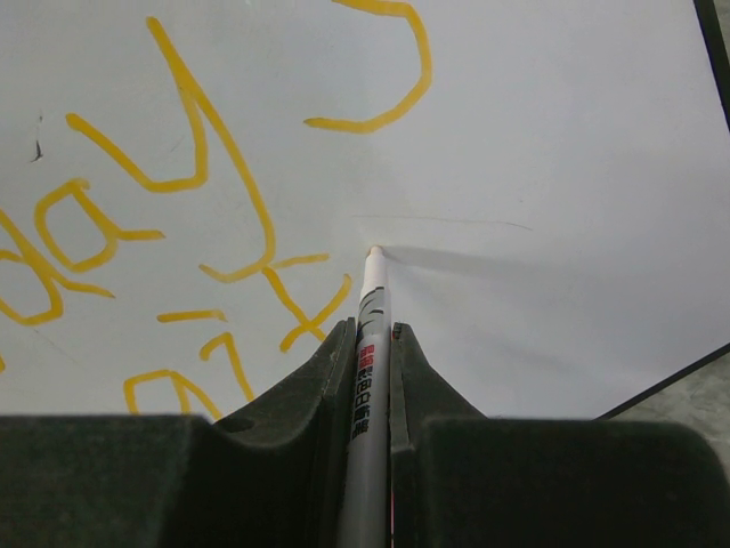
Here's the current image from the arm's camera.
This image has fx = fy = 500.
The scene depth at the spot at pixel (272,99) is 15 centimetres.
Looking through the camera, the spot at pixel (43,371) is about 20 centimetres away.
The depth of the spot at pixel (79,258) is 18 centimetres.
From the lens, the spot at pixel (710,270) is about 20 centimetres away.
Measured from the camera, the spot at pixel (521,341) is 22 centimetres away.
The spot at pixel (390,166) lies at roughly 17 centimetres from the camera.
The distance from the camera to the spot at pixel (621,369) is 23 centimetres.
The actual distance between the spot at pixel (710,270) and the spot at pixel (521,341) is close to 9 centimetres.
